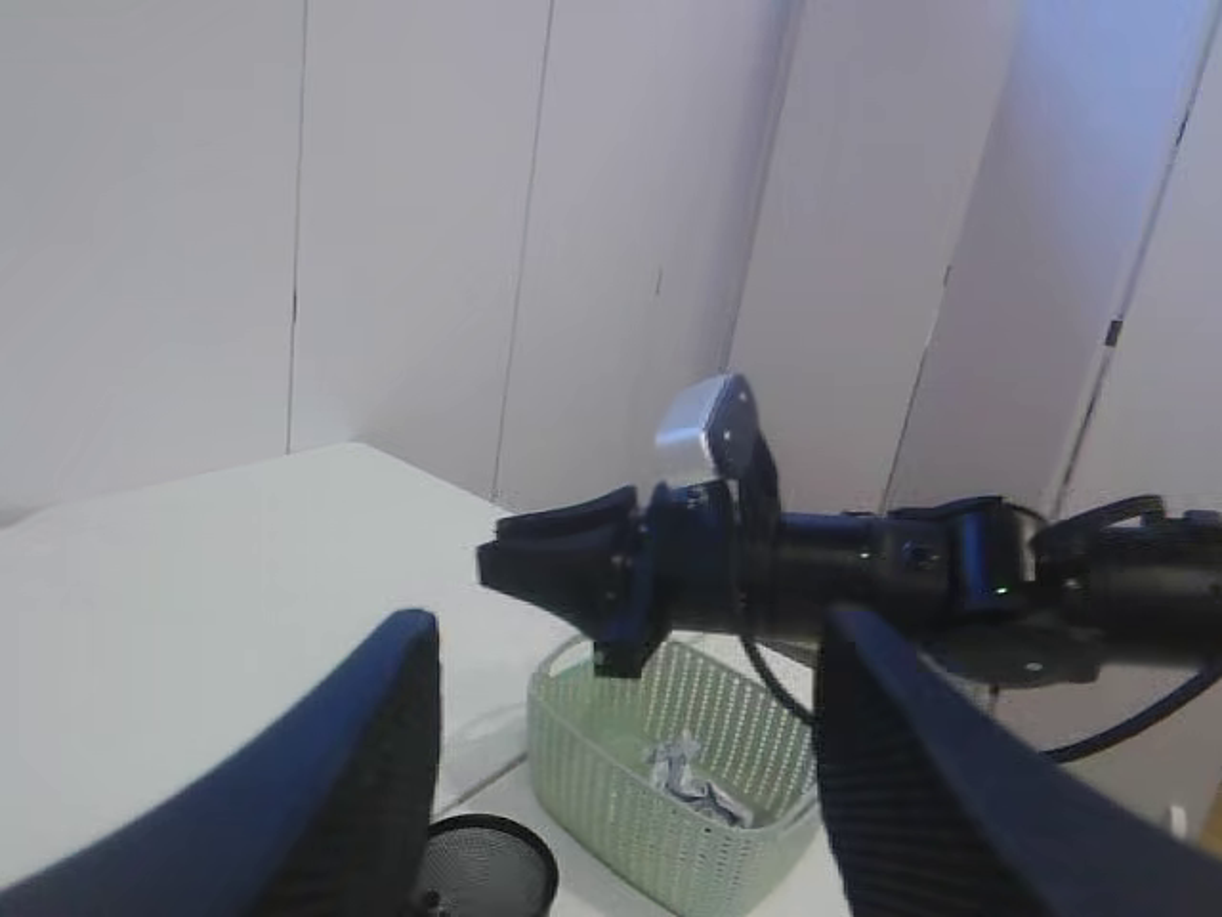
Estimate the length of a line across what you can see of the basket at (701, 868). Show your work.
Physical size: about 17.5 cm
Edge pixels: (594, 854), (739, 677)
Apparent size = sqrt((739 - 594)^2 + (854 - 677)^2) = 229 px
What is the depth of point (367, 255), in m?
1.252
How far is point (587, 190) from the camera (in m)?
1.579
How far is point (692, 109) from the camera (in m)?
1.753
